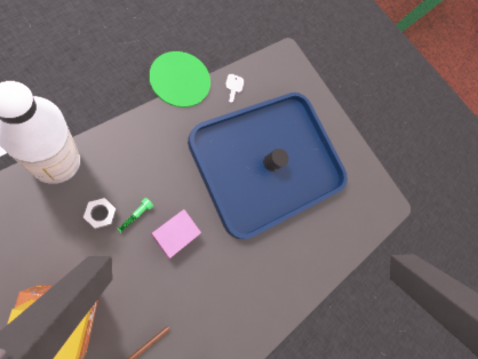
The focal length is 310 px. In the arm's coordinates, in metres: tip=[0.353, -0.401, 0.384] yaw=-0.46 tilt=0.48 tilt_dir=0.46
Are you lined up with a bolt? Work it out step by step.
Bolt: pixel (136, 214)
Going straight down, the gripper lands at: (161, 256)
Offset right in the image ≈ -0.034 m
Offset up in the image ≈ 0.051 m
Image right, in the arm's axes = (cos(yaw), sin(yaw)) = (cos(-0.46), sin(-0.46)) = (0.896, -0.444)
Image up, in the arm's axes = (-sin(yaw), cos(yaw)) = (0.444, 0.896)
Move = offset right × image right + offset up × image up = -0.034 × (0.896, -0.444) + 0.051 × (0.444, 0.896) = (-0.008, 0.061) m
Goal = tip + move = (0.353, -0.401) + (-0.008, 0.061) = (0.345, -0.340) m
Length of the move = √((-0.008)² + 0.061²) = 0.062 m
Lined up (within 0.02 m)? 0.062 ≥ 0.02, so no
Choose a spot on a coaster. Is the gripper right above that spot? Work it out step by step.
Coaster: pixel (180, 79)
Going straight down, the gripper lands at: (161, 256)
Offset right in the image ≈ 0.014 m
Offset up in the image ≈ 0.257 m
Image right, in the arm's axes = (cos(yaw), sin(yaw)) = (cos(-0.46), sin(-0.46)) = (0.896, -0.444)
Image up, in the arm's axes = (-sin(yaw), cos(yaw)) = (0.444, 0.896)
Move = offset right × image right + offset up × image up = 0.014 × (0.896, -0.444) + 0.257 × (0.444, 0.896) = (0.127, 0.224) m
Goal = tip + move = (0.353, -0.401) + (0.127, 0.224) = (0.480, -0.177) m
Length of the move = √(0.127² + 0.224²) = 0.257 m
Lined up (within 0.02 m)? 0.257 ≥ 0.02, so no
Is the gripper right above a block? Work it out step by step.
Block: pixel (175, 233)
Going straight down, the gripper lands at: (161, 256)
Offset right in the image ≈ 0.014 m
Offset up in the image ≈ 0.028 m
Image right, in the arm's axes = (cos(yaw), sin(yaw)) = (cos(-0.46), sin(-0.46)) = (0.896, -0.444)
Image up, in the arm's axes = (-sin(yaw), cos(yaw)) = (0.444, 0.896)
Move = offset right × image right + offset up × image up = 0.014 × (0.896, -0.444) + 0.028 × (0.444, 0.896) = (0.025, 0.019) m
Goal = tip + move = (0.353, -0.401) + (0.025, 0.019) = (0.378, -0.382) m
Length of the move = √(0.025² + 0.019²) = 0.031 m
Lined up (within 0.02 m)? 0.031 ≥ 0.02, so no
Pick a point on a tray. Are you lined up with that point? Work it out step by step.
Tray: pixel (245, 174)
Going straight down, the gripper lands at: (161, 256)
Offset right in the image ≈ 0.117 m
Offset up in the image ≈ 0.116 m
Image right, in the arm's axes = (cos(yaw), sin(yaw)) = (cos(-0.46), sin(-0.46)) = (0.896, -0.444)
Image up, in the arm's axes = (-sin(yaw), cos(yaw)) = (0.444, 0.896)
Move = offset right × image right + offset up × image up = 0.117 × (0.896, -0.444) + 0.116 × (0.444, 0.896) = (0.156, 0.052) m
Goal = tip + move = (0.353, -0.401) + (0.156, 0.052) = (0.509, -0.349) m
Length of the move = √(0.156² + 0.052²) = 0.164 m
Lined up (within 0.02 m)? 0.164 ≥ 0.02, so no
